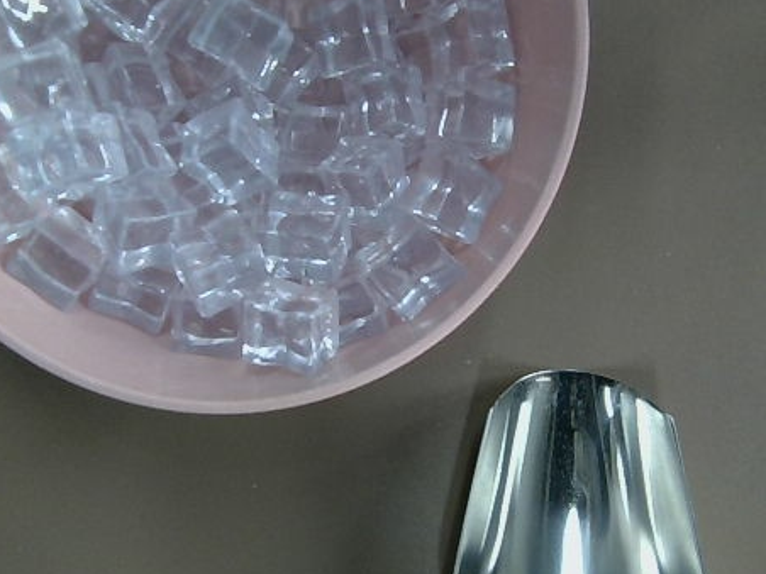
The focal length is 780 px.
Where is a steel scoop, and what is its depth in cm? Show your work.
Pixel: (575, 564)
Edge pixels: (456, 551), (699, 551)
Span in the image = 699 − 456 = 243 px
True span ≈ 9.2 cm
Distance = focal length × true span / span in the image = 780 × 9.2 / 243 = 29.5 cm
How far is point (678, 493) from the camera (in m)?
0.299
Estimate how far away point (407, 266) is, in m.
0.243
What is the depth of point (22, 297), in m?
0.234
